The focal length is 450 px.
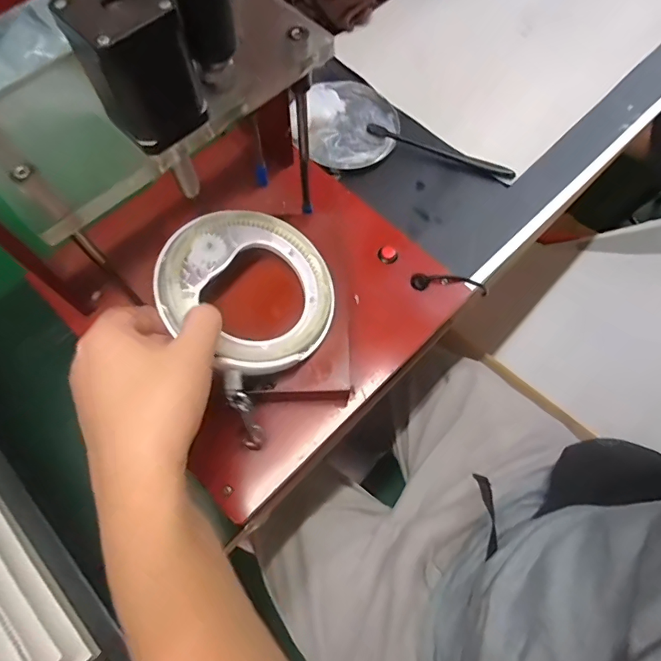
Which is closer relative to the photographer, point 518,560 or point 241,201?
point 518,560

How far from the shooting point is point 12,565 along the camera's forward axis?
292 millimetres

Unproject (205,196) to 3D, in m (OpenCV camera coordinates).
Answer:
(-0.128, -0.137, 0.463)

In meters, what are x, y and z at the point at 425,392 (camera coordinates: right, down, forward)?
(0.140, 0.092, 0.672)

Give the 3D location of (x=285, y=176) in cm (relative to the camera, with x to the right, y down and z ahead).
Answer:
(-4.5, -15.3, 45.0)

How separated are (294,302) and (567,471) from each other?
1.175ft

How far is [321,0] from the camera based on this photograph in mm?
582

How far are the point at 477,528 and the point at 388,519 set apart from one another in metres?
0.108

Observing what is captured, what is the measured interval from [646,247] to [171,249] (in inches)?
39.20

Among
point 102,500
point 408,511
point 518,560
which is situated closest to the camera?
point 102,500

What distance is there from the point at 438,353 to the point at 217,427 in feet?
1.420

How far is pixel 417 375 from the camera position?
0.677 meters

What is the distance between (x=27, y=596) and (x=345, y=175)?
0.466m

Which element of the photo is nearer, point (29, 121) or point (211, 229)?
point (29, 121)

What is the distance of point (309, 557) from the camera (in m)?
0.518

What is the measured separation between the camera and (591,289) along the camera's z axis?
990mm

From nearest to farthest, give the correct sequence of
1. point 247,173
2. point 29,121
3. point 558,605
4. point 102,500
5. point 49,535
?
1. point 102,500
2. point 29,121
3. point 49,535
4. point 558,605
5. point 247,173

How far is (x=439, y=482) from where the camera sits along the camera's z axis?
0.563 metres

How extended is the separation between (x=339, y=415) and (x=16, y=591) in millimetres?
238

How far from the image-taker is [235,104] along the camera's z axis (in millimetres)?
264

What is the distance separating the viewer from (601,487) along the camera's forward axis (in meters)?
0.480

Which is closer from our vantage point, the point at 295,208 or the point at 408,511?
the point at 295,208

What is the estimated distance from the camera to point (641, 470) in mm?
486
